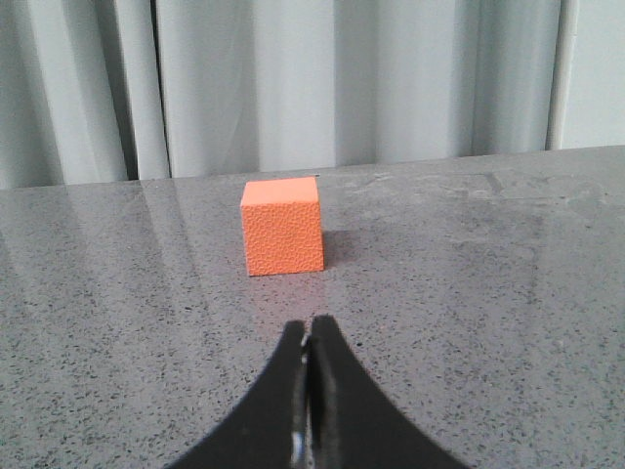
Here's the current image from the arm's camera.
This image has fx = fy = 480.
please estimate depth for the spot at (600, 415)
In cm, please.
22.4cm
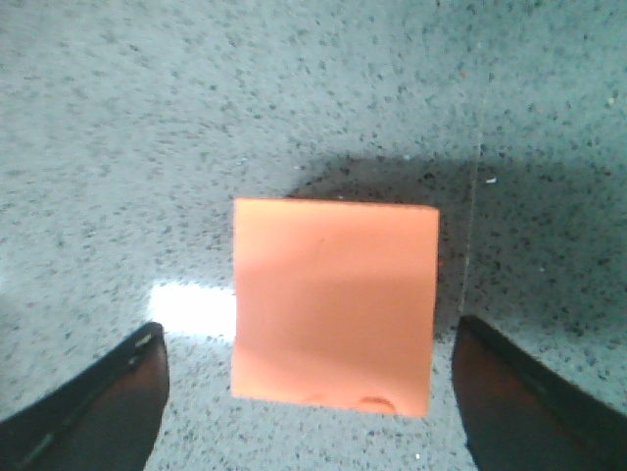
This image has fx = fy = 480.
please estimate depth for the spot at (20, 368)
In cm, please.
22.8cm
